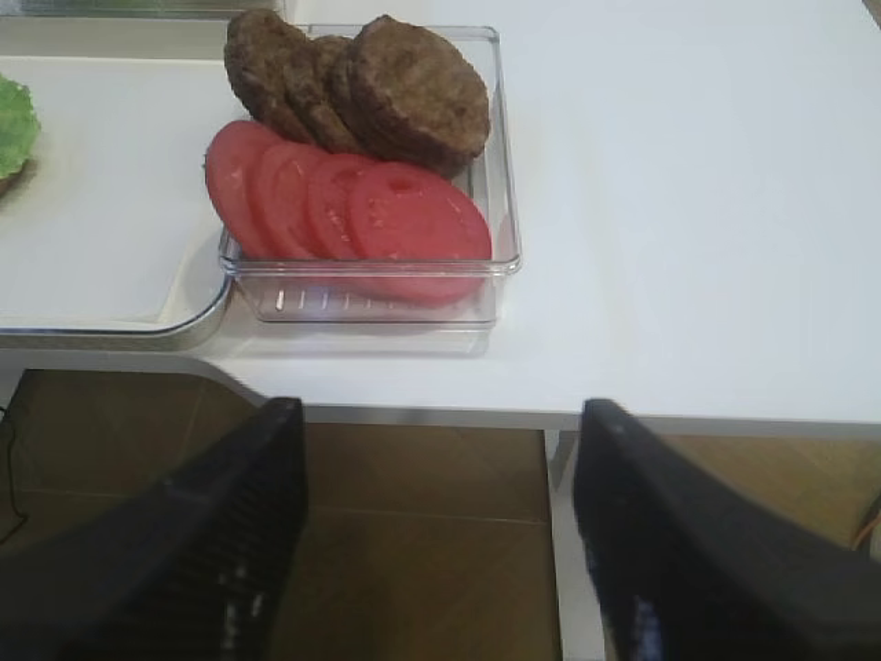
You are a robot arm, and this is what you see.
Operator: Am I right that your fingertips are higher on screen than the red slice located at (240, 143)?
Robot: no
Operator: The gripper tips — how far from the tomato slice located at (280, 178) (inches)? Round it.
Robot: 9
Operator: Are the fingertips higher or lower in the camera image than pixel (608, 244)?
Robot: lower
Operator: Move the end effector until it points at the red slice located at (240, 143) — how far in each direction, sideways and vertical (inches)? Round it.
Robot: left by 4 and up by 1
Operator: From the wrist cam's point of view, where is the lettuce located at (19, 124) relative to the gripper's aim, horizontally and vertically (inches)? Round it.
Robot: left by 9 and up by 1
